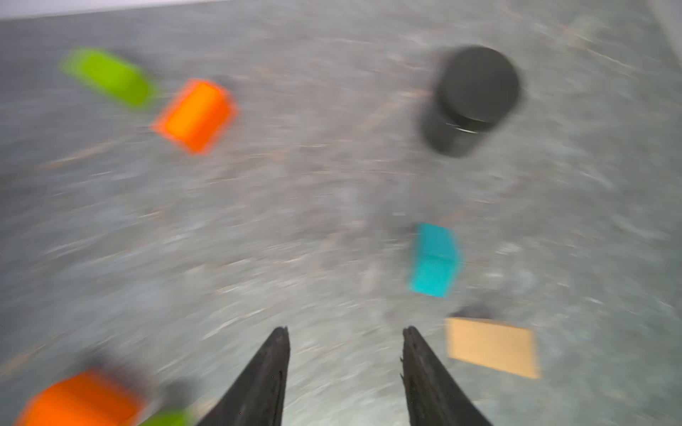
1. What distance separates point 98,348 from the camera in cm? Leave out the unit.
20.2
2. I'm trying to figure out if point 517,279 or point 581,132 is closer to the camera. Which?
point 517,279
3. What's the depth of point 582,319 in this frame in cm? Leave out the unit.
20.6
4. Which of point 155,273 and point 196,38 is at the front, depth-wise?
point 155,273
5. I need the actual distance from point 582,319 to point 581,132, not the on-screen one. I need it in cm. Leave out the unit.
17.6
